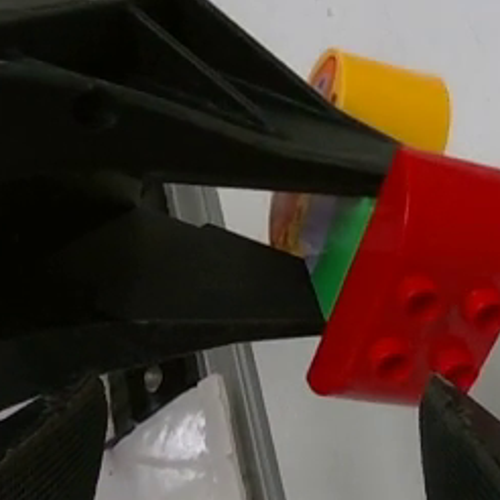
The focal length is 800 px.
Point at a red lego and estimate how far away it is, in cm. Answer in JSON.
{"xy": [442, 267], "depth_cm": 16.1}
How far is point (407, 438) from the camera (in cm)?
42.6
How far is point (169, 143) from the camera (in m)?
0.16
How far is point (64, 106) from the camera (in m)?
0.14
